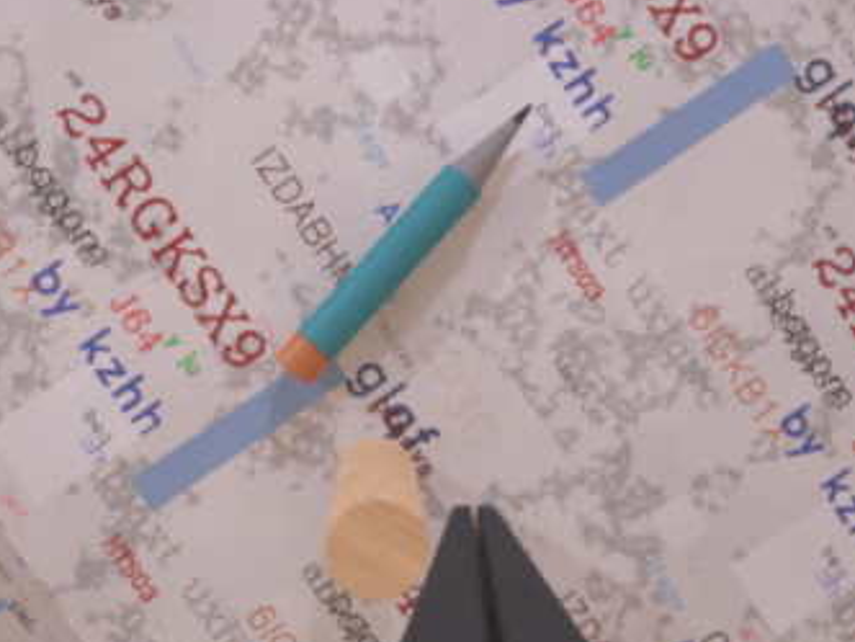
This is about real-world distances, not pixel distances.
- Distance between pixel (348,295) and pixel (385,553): 101 millimetres
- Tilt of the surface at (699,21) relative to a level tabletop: 0 deg
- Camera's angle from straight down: 5 deg
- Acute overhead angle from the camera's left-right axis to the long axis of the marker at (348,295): 48 deg
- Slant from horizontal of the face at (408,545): 0 deg
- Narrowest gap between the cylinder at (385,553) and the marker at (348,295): 29 millimetres
